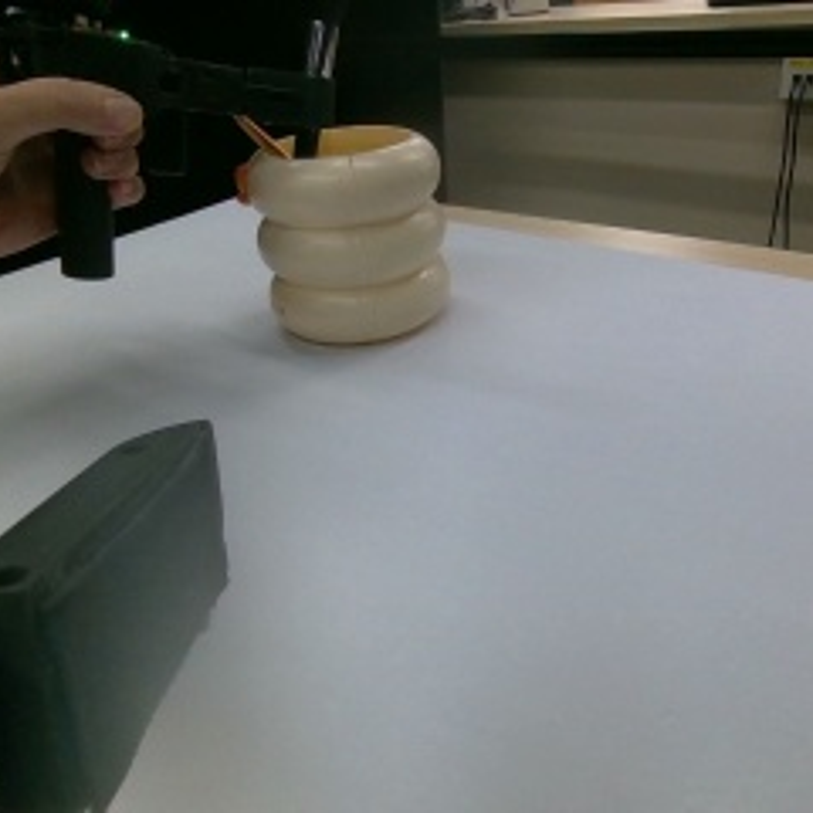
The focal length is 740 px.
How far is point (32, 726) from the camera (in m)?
0.061
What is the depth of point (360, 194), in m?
0.354
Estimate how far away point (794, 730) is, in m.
0.186
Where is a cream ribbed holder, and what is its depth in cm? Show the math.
Pixel: (353, 225)
Edge pixels: (260, 245), (446, 225)
Apparent size = sqrt((446 - 260)**2 + (245 - 225)**2) = 187 px
True size ~ 9.7 cm
Depth = focal length * true size / apparent size = 740 * 9.7 / 187 = 38.4 cm
